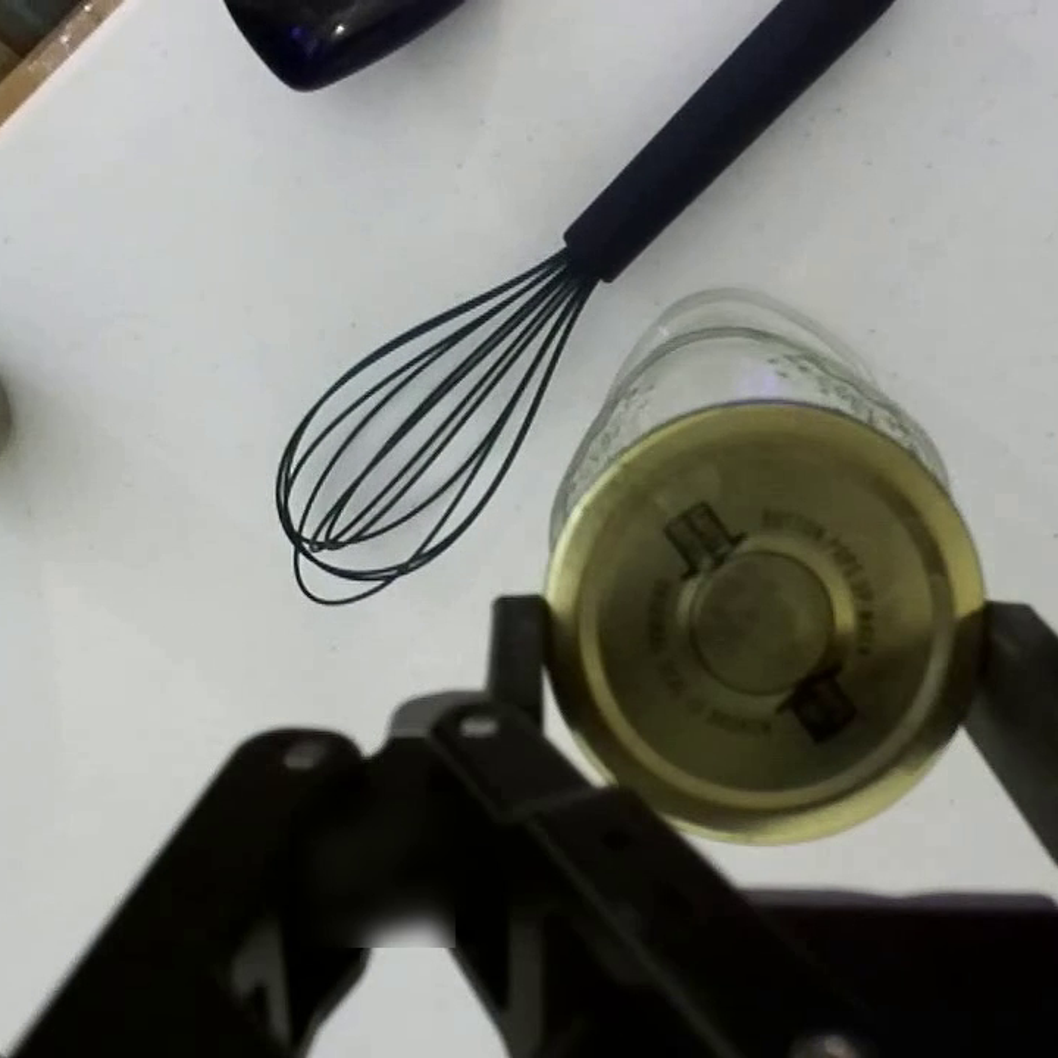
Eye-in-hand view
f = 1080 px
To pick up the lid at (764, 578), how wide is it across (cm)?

6.1 centimetres

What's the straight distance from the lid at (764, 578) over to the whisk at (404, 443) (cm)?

25.1 centimetres

